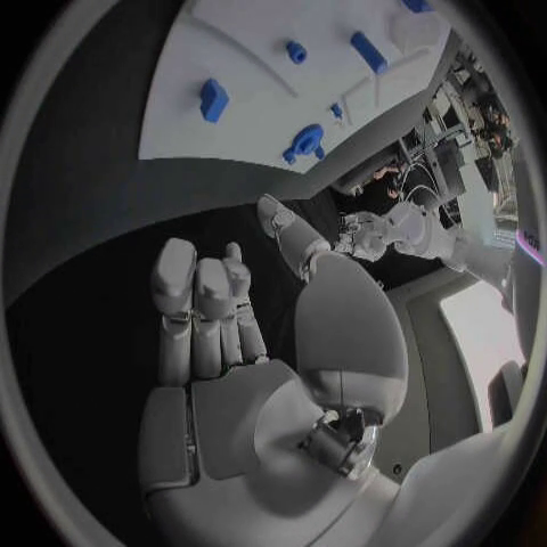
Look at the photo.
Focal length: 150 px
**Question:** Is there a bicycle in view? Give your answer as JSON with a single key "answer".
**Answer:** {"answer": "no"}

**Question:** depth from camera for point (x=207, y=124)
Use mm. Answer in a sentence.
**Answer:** It's 122 millimetres away.

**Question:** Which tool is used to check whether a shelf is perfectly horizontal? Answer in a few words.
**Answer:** A spirit level

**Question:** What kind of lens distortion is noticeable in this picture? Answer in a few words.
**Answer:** Strong fisheye distortion

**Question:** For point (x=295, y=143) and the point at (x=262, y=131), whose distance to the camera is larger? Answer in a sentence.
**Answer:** Point (x=295, y=143) is the more distant one.

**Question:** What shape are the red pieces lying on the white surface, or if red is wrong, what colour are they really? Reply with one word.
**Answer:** Blue

